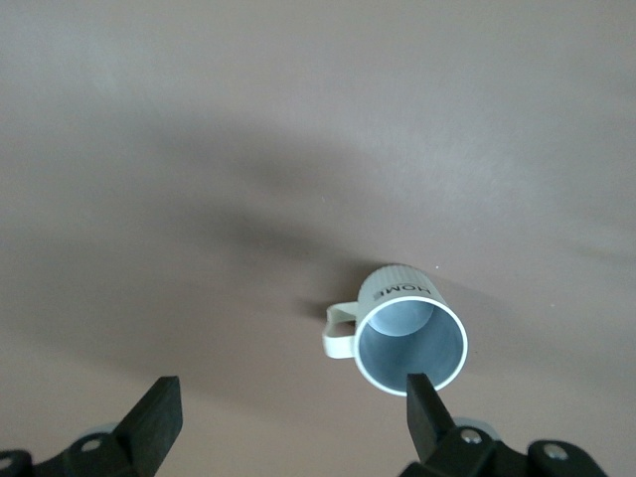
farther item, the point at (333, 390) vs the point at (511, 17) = the point at (333, 390)
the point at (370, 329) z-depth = 375 mm
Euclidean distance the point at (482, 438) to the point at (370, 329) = 275 mm
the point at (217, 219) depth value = 375 mm
